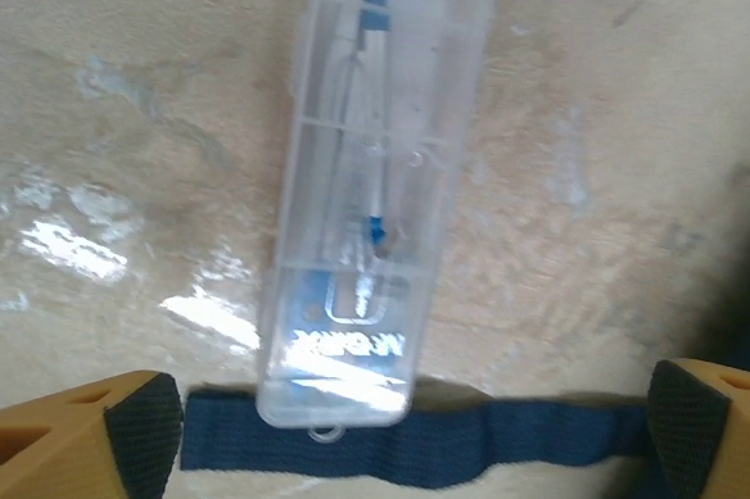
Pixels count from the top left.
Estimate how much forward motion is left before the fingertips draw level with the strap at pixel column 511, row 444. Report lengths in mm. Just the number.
48
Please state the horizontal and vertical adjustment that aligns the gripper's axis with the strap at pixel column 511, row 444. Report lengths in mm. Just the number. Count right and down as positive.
35, 76
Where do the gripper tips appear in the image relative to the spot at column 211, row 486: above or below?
above
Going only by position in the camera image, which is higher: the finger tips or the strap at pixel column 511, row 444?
the finger tips
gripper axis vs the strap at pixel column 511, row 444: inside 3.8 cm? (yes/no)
no
